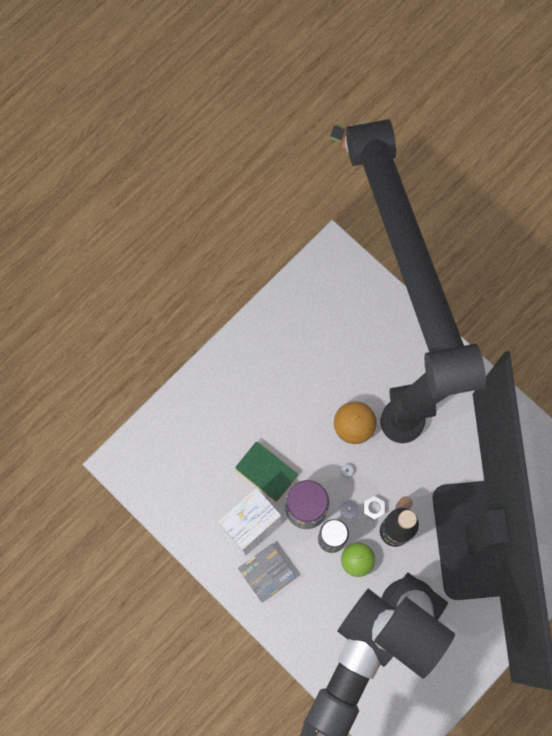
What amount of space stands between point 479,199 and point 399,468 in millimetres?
1055

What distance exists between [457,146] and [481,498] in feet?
3.927

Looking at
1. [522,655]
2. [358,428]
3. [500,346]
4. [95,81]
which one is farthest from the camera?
[95,81]

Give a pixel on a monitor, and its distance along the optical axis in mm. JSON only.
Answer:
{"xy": [498, 532], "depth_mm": 1864}

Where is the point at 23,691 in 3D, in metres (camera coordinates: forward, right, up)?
(2.675, -0.605, -0.774)

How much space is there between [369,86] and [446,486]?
1.330 meters

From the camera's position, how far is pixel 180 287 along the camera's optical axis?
290.6cm

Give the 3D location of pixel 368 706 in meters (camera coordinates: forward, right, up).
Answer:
(2.070, 0.171, -0.627)

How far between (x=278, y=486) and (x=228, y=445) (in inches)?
5.20

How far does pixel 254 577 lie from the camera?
2.099m

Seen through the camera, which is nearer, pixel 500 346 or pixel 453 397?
pixel 453 397

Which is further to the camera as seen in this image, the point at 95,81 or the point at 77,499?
the point at 95,81

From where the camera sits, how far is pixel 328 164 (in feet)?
9.782

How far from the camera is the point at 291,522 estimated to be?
2141 mm

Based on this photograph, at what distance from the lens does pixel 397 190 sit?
174.7cm

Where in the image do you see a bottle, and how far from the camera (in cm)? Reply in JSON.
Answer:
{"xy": [399, 527], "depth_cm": 195.4}

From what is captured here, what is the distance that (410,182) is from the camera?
296.7 centimetres

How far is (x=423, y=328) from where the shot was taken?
1599 millimetres

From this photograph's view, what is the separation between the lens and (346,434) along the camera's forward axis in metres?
2.125
